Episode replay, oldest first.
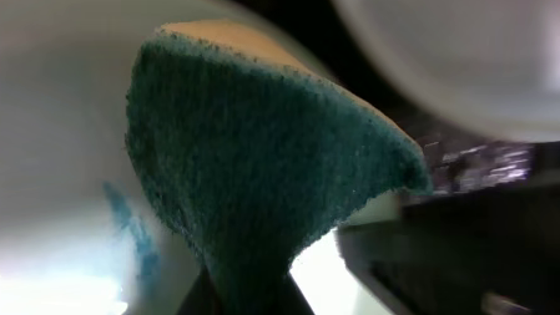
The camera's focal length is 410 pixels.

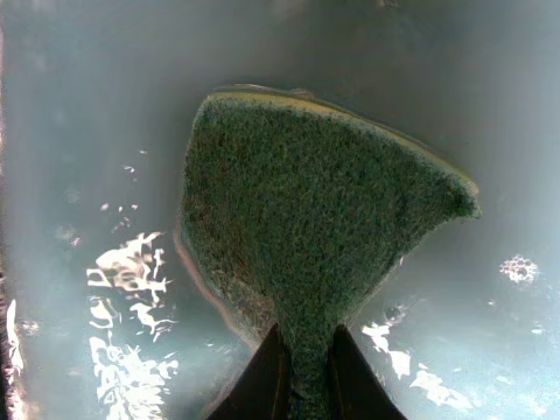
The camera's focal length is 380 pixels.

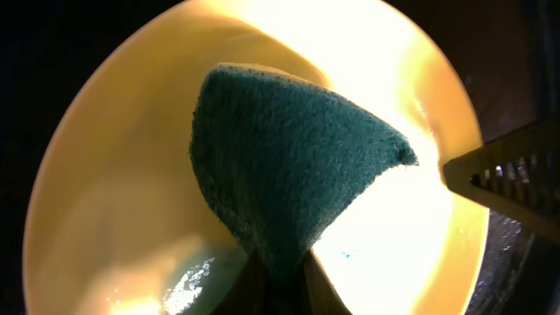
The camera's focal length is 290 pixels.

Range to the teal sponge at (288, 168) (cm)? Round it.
9 cm
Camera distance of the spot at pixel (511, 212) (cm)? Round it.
12 cm
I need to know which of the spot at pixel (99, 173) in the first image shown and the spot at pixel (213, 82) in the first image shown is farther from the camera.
the spot at pixel (99, 173) in the first image shown
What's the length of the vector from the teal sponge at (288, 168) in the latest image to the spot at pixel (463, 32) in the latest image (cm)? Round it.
14 cm
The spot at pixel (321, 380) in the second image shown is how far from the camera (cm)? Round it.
8 cm
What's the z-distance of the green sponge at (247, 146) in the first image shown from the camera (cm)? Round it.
7 cm
